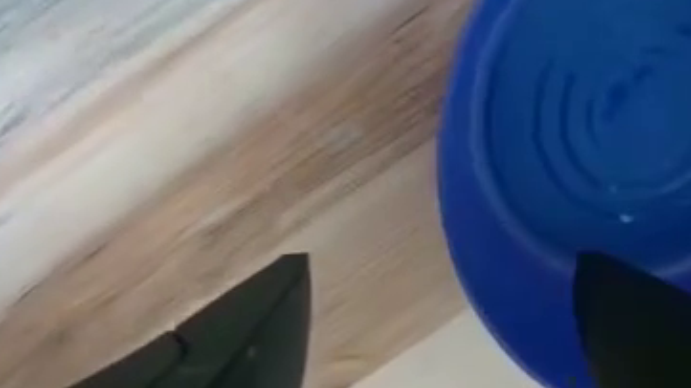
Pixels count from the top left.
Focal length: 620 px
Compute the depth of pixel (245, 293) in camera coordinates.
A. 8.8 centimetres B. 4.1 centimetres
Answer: A
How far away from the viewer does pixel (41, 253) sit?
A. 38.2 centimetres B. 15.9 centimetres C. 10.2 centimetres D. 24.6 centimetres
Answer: B
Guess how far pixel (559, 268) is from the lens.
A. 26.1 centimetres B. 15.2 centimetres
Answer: B
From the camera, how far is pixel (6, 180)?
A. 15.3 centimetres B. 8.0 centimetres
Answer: A
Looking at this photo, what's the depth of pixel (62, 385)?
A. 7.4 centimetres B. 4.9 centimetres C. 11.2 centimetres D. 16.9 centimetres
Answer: D
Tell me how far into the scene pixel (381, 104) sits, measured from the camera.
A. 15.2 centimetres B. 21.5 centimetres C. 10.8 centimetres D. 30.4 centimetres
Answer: A
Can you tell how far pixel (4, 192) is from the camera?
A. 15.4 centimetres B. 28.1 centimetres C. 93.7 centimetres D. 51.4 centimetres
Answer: A
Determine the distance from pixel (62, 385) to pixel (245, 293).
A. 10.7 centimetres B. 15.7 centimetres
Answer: A
